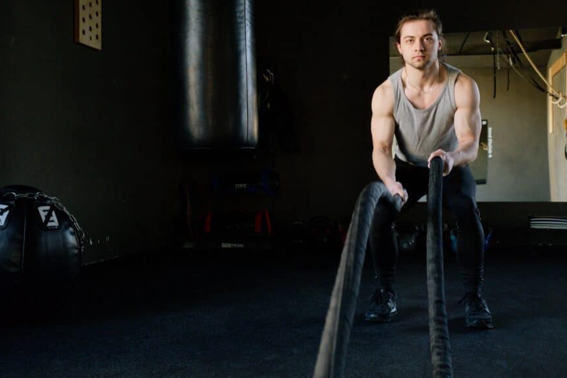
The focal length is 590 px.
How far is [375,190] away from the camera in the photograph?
46.4 inches

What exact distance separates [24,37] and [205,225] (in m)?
1.97

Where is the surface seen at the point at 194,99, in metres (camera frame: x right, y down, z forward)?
(-0.53, -0.54, 3.53)

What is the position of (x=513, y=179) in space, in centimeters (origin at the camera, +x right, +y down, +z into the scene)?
(196, -8, 503)

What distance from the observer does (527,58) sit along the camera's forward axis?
15.5 ft

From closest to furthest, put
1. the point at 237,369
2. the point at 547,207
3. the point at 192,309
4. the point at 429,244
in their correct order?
the point at 429,244, the point at 237,369, the point at 192,309, the point at 547,207

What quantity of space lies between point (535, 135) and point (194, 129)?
3212 millimetres

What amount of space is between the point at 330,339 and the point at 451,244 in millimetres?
3514

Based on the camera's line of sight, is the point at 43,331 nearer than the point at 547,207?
Yes

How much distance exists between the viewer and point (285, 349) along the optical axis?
1936 millimetres

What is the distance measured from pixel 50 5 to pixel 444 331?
120 inches

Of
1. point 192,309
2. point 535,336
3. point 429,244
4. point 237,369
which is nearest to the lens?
point 429,244

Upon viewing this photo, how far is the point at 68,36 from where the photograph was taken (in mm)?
3491

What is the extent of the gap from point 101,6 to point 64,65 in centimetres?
56

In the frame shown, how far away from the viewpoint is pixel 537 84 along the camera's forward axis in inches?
193

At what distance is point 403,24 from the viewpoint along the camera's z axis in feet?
6.74

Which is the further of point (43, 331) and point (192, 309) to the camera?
point (192, 309)

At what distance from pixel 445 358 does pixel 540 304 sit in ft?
5.71

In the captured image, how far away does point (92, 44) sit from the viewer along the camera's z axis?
3682mm

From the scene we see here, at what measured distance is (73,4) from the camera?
3.54 m

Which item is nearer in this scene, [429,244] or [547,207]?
[429,244]

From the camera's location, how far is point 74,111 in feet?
11.7

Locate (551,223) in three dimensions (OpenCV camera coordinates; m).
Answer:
(1.95, 0.25, 4.28)
